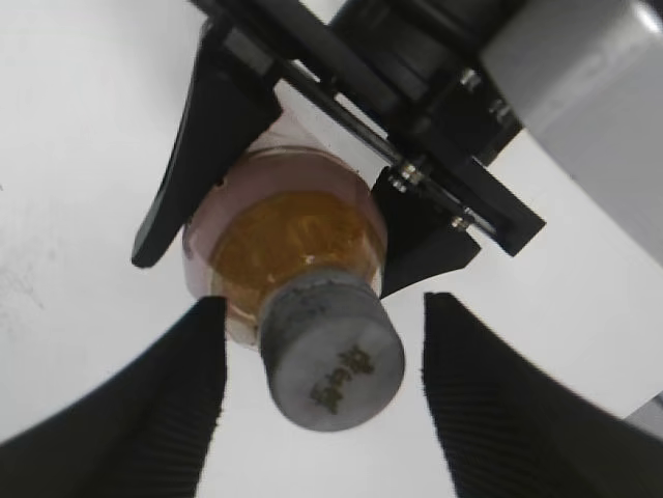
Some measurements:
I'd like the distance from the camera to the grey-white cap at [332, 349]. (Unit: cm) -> 9.8 cm
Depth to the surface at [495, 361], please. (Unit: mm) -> 88 mm
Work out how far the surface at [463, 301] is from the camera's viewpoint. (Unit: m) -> 0.381 m
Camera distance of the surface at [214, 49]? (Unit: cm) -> 12.8 cm
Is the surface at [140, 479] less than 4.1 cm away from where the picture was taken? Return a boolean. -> false
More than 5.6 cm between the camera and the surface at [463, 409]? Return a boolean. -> true
